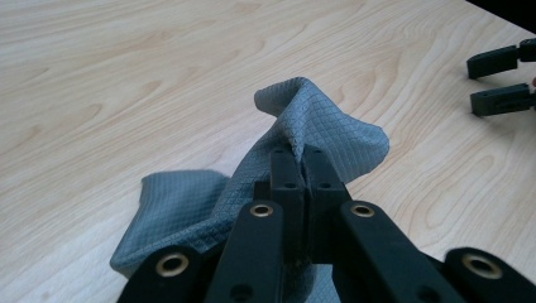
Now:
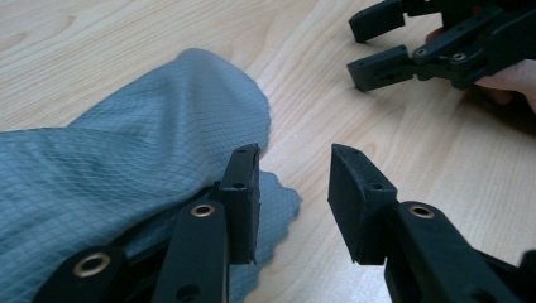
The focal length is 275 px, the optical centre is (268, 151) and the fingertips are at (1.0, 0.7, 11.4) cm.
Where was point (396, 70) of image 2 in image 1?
[517, 101]
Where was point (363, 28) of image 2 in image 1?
[478, 67]
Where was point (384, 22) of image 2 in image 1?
[498, 64]
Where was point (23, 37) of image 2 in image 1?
[237, 53]
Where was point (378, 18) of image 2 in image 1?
[494, 61]
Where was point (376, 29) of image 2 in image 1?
[489, 69]
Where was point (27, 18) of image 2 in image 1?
[238, 40]
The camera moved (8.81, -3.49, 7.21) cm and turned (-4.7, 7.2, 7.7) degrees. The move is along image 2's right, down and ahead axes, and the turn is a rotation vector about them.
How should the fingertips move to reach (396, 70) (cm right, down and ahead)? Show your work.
Same point in image 1: (517, 101)
Lens distortion: small
Corrected for the turn = (517, 101) rotated by (4.7, -7.2, -7.7) degrees = (455, 55)
Disparity in x = 455 - 396 = 59 px
Pixels from centre = 455 - 268 = 187 px
Depth = (focal length * move right - pixels from centre * move ahead) / disparity = (275 * 8.81 - 187 * 7.21) / 59 = (2422.75 - 1348.27) / 59 = 1074.48 / 59 = 18.2 cm
Right of the camera = (x - centre x) * depth / focal length = (396 - 268) * 18.2 / 275 = 8.5 cm
Down from the camera = (y - centre y) * depth / focal length = (70 - 151) * 18.2 / 275 = -5.4 cm
From the fingertips = (right, down, depth) - fingertips = (8.5, -5.4, 18.2) - (1.0, 0.7, 11.4) = (7.5, -6.1, 6.8) cm
Between the fingers? no
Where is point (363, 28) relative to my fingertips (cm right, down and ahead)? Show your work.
Same point in image 1: (478, 67)
Lens distortion: small
Corrected for the turn = (478, 67) rotated by (4.7, -7.2, -7.7) degrees = (420, 25)
Disparity in x = 420 - 363 = 57 px
Pixels from centre = 420 - 268 = 152 px
Depth = (focal length * move right - pixels from centre * move ahead) / disparity = (275 * 8.81 - 152 * 7.21) / 57 = (2422.75 - 1095.92) / 57 = 1326.83 / 57 = 23.3 cm
Right of the camera ~ 8.1 cm
Down from the camera ~ -10.5 cm
From the fingertips = (right, down, depth) - fingertips = (8.1, -10.5, 23.3) - (1.0, 0.7, 11.4) = (7.1, -11.2, 11.9) cm
Between the fingers? no
